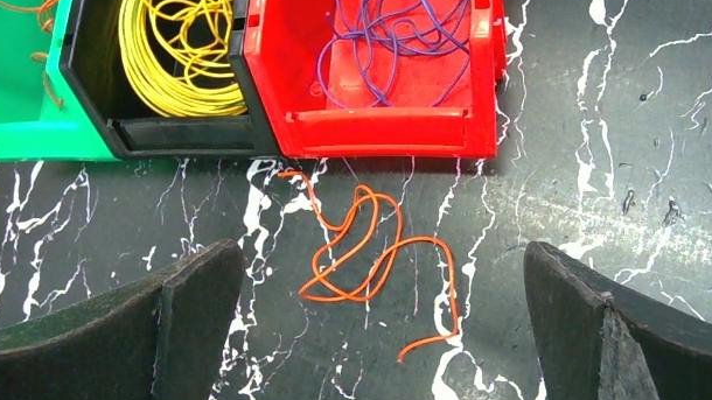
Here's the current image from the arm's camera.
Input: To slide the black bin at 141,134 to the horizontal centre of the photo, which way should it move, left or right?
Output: right
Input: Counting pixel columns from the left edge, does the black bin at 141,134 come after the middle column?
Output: no
